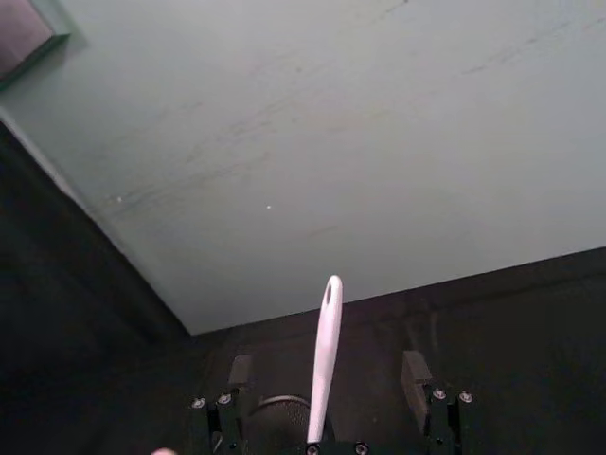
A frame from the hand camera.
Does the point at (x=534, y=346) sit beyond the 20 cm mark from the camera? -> Yep.
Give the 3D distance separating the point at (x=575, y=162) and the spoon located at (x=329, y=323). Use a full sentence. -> From the point at (x=575, y=162) to the spoon located at (x=329, y=323) it is 61.1 cm.
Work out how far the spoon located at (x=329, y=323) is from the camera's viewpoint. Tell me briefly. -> The spoon located at (x=329, y=323) sits 19.0 cm from the camera.
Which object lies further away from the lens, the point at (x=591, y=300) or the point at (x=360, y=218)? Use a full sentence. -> Of the point at (x=591, y=300) and the point at (x=360, y=218), the more remote from the camera is the point at (x=360, y=218).
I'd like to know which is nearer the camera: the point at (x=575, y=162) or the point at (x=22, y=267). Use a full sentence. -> For the point at (x=575, y=162) versus the point at (x=22, y=267), closer to the camera is the point at (x=575, y=162).
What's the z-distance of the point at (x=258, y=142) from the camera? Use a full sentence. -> The estimated depth of the point at (x=258, y=142) from the camera is 68.8 cm.
